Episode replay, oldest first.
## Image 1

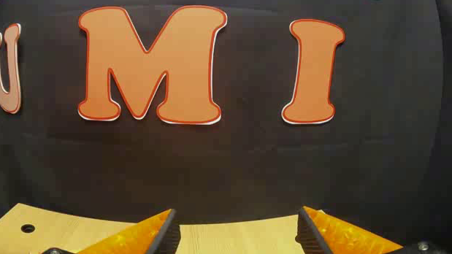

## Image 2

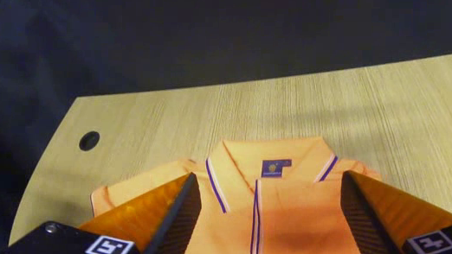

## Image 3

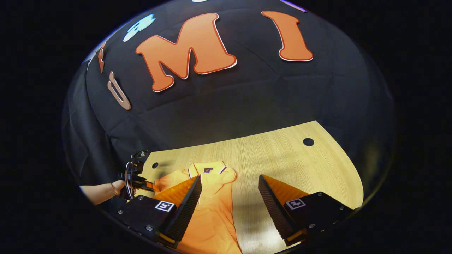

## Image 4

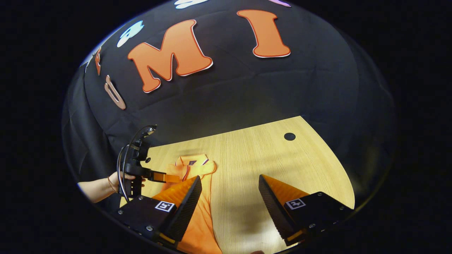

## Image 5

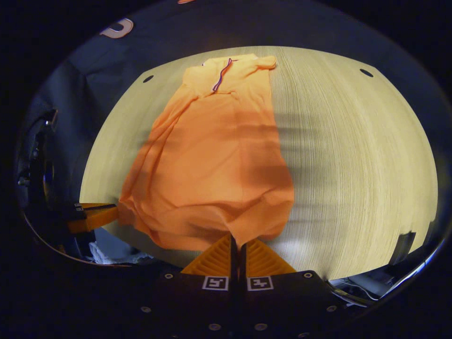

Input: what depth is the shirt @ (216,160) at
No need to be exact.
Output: 22 cm
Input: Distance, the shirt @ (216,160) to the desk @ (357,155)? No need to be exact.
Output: 23 cm
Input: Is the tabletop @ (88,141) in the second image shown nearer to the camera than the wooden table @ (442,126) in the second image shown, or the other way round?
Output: the wooden table
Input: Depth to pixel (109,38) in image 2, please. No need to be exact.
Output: 45 cm
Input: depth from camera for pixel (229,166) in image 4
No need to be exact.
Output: 42 cm
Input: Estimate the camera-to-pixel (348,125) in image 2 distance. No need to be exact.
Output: 38 cm
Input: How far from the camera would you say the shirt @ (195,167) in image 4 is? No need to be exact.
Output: 44 cm
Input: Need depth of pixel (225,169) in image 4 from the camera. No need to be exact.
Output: 41 cm
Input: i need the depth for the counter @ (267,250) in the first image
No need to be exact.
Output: 55 cm
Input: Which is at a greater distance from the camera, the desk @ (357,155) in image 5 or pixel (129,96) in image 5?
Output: pixel (129,96) in image 5
